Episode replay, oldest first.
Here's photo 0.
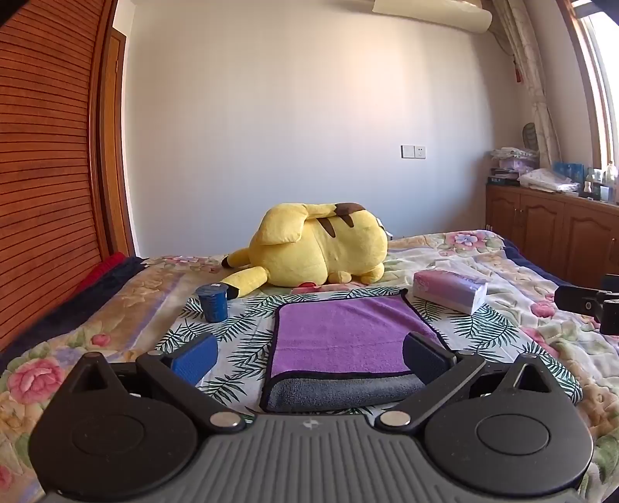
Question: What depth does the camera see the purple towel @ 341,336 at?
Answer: 47.1 cm

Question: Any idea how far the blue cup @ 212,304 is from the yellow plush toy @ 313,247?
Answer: 30.7 cm

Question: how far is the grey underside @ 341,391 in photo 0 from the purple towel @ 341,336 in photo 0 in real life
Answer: 15.6 cm

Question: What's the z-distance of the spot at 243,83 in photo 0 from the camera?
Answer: 143.4 cm

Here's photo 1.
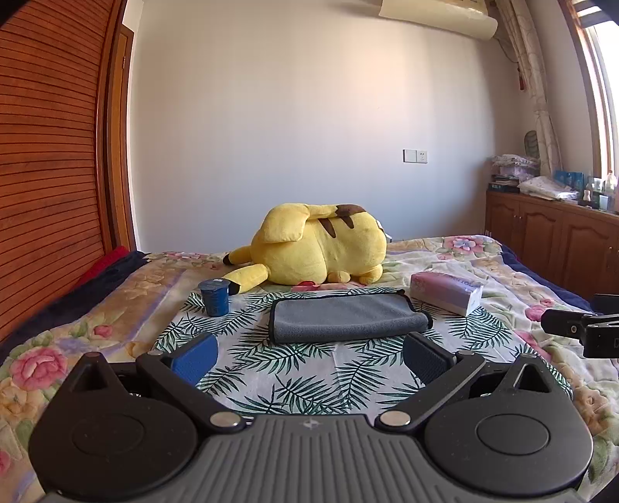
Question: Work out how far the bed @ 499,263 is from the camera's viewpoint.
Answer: 87.4 cm

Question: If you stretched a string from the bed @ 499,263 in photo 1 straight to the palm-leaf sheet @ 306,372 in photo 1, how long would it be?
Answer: 84.8 cm

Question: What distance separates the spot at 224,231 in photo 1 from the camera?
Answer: 173.8 cm

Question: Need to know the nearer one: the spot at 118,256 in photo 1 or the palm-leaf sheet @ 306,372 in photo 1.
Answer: The palm-leaf sheet @ 306,372 in photo 1

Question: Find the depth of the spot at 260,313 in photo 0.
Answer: 57.0 cm

